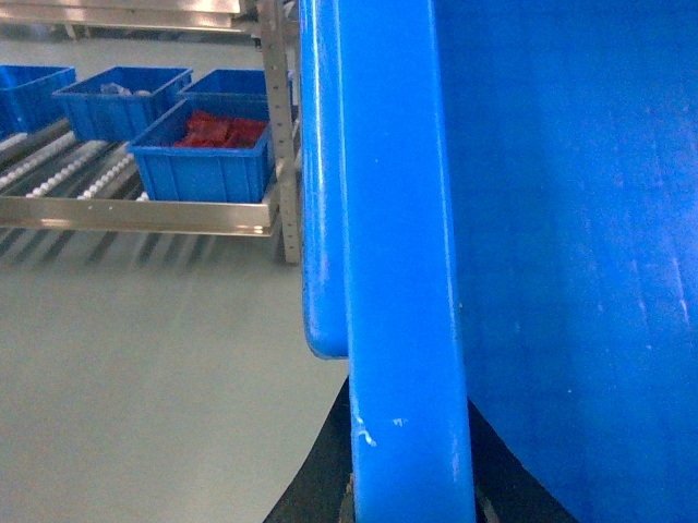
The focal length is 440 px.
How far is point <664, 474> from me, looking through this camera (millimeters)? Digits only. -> 204
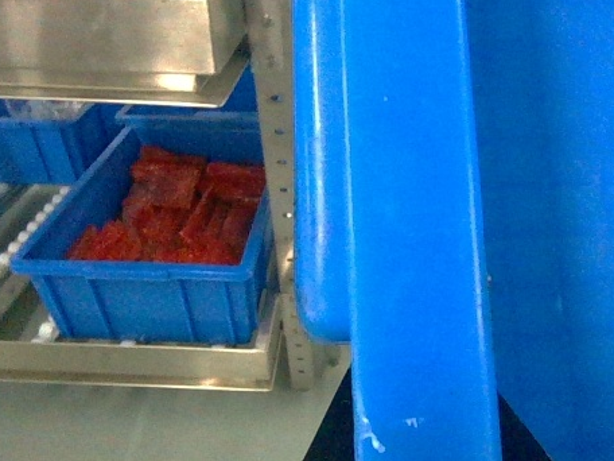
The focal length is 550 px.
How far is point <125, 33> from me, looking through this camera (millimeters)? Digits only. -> 513
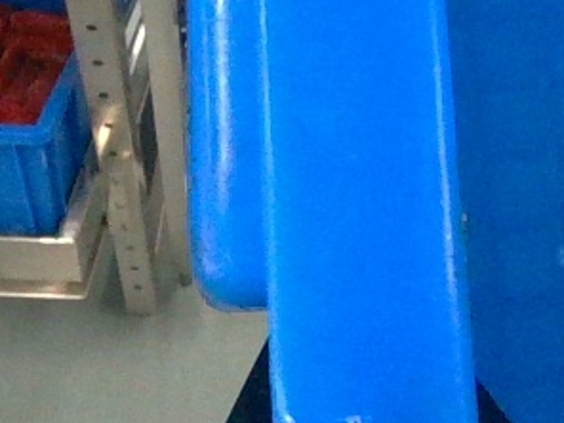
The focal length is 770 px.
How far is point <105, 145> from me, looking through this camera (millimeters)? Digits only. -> 1031
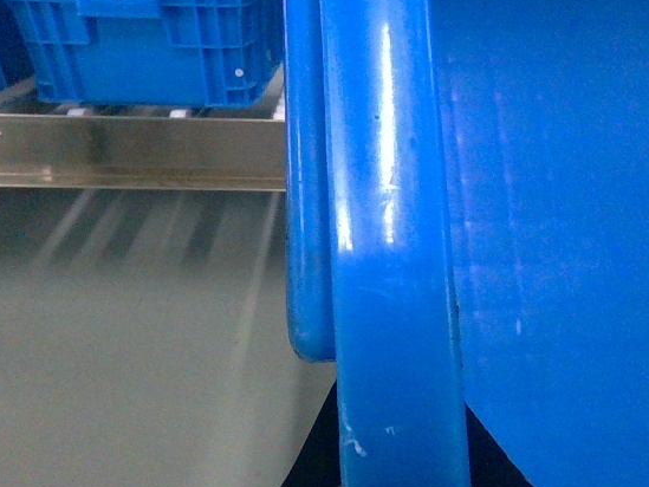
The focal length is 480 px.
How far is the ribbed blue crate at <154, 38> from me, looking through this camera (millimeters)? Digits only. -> 655
